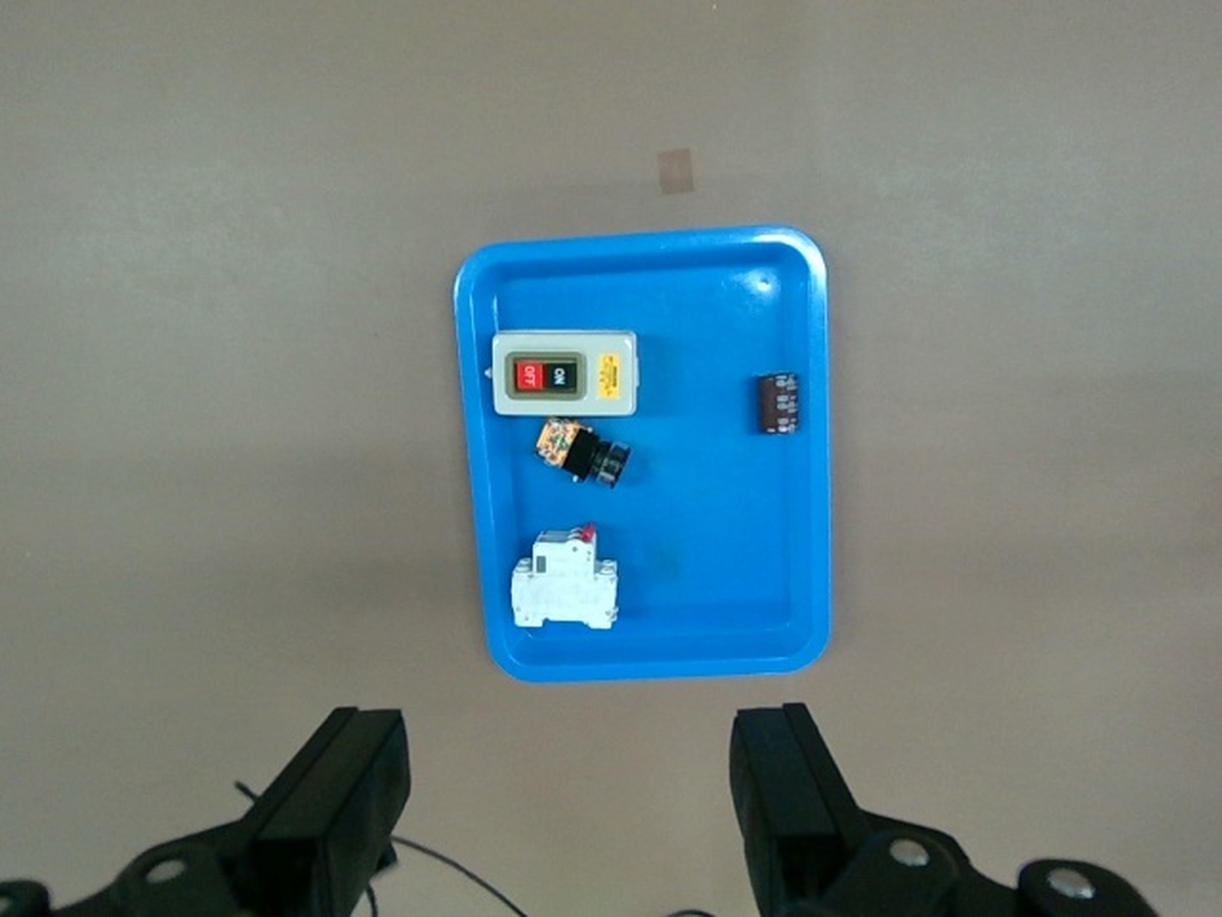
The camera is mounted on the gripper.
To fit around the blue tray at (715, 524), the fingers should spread 26 centimetres.
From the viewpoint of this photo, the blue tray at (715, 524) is 58 centimetres away.
